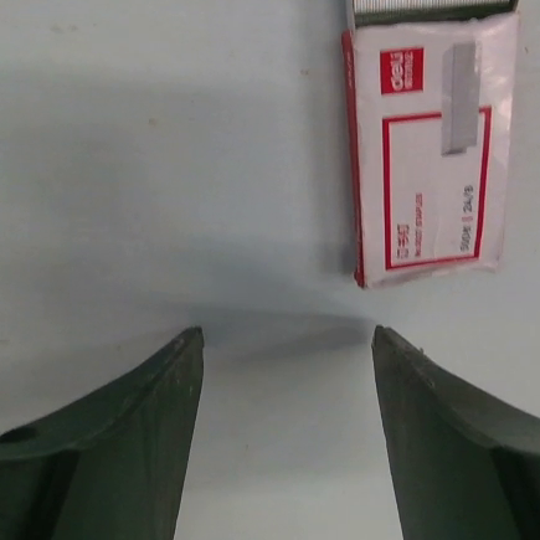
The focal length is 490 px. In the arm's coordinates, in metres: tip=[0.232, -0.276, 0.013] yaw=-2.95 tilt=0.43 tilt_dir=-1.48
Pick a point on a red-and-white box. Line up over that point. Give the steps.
Red-and-white box: pixel (430, 86)
Spot straight below the gripper: (285, 301)
Offset right in the image ≈ 0.034 m
Offset up in the image ≈ 0.066 m
Image right, in the arm's axes = (cos(yaw), sin(yaw)) = (cos(-2.95), sin(-2.95)) = (-0.982, -0.190)
Image up, in the arm's axes = (-sin(yaw), cos(yaw)) = (0.190, -0.982)
Move = offset right · image right + offset up · image up = 0.034 · (-0.982, -0.190) + 0.066 · (0.190, -0.982) = (-0.021, -0.071) m
Goal = tip + move = (0.232, -0.276) + (-0.021, -0.071) = (0.211, -0.347) m
Distance to move = √((-0.021)² + (-0.071)²) = 0.074 m
Lined up already (within 0.02 m)? 0.074 ≥ 0.02, so no
